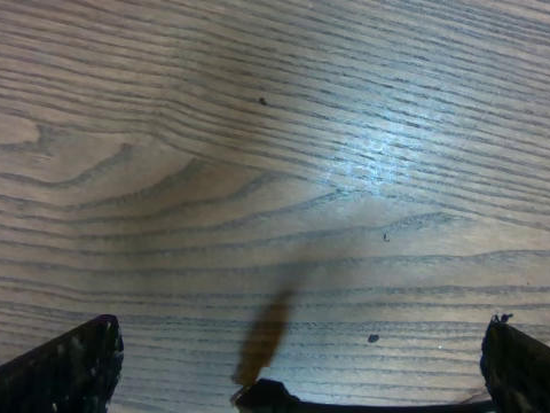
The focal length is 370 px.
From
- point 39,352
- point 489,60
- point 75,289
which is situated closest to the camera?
point 39,352

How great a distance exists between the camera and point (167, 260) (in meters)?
0.17

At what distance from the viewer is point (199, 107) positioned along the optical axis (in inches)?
6.53

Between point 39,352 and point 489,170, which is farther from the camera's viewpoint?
point 489,170

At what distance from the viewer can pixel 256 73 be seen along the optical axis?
0.16 metres

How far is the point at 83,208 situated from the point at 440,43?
175 mm

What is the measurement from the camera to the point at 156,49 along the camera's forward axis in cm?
16.4

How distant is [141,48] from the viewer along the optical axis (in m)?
0.16

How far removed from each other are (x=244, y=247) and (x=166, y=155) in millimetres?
53

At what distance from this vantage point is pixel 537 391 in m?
0.07

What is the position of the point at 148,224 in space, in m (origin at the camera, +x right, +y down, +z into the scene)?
(-0.057, 0.008, 0.174)

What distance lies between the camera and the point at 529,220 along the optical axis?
166 mm

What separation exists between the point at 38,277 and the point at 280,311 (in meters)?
0.11

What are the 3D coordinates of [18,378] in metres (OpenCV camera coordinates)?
(-0.043, 0.029, 0.066)

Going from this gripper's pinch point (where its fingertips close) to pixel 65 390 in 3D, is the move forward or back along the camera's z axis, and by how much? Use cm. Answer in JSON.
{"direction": "back", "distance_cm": 1.7}

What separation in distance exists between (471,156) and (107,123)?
16.4 cm

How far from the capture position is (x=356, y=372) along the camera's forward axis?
7.04 inches

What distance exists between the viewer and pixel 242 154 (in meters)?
0.17

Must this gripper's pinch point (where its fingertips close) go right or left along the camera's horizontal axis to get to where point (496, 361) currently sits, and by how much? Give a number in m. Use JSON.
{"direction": "right", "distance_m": 0.046}

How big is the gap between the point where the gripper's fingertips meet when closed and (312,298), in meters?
0.08

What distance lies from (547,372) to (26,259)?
19.9 cm

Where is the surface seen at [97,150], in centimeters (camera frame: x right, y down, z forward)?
(-7.7, -2.4, 17.0)

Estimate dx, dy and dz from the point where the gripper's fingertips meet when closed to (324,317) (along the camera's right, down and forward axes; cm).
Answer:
(1.6, 1.9, 8.1)

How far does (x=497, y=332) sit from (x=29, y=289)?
191mm

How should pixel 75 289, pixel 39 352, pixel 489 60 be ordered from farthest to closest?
1. pixel 75 289
2. pixel 489 60
3. pixel 39 352

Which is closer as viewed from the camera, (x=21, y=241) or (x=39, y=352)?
(x=39, y=352)

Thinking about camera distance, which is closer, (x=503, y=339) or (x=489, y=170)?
(x=503, y=339)
